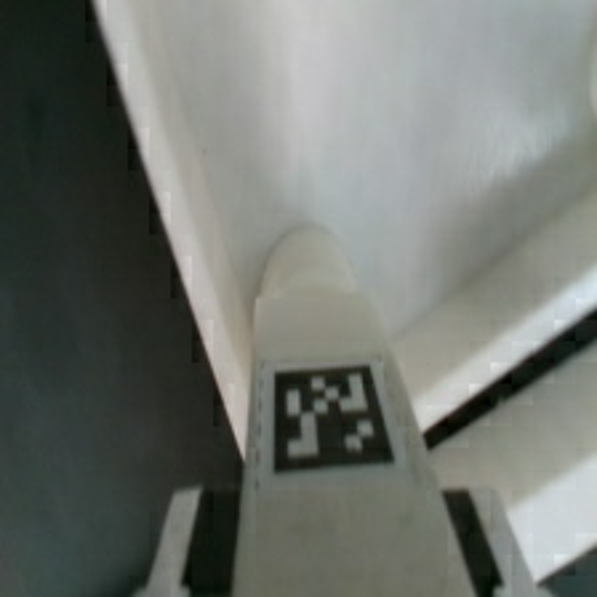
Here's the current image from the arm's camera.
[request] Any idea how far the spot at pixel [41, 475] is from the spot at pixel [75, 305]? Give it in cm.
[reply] 4.1 cm or so.
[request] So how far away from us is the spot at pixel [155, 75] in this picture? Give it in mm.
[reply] I'd estimate 110 mm.
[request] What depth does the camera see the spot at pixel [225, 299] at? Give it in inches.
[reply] It's roughly 4.8 in from the lens.
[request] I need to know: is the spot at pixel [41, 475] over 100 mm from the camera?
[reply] Yes
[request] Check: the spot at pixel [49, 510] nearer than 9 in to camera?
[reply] Yes
